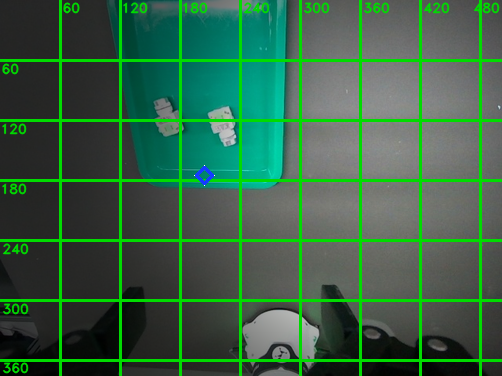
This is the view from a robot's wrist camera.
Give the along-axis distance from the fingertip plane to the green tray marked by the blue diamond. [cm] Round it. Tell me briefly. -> About 41 centimetres.
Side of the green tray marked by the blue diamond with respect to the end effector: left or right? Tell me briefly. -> Left, as far as I can tell.
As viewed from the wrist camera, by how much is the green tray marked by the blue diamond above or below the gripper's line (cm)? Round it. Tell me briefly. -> Target offset 6 centimetres up.
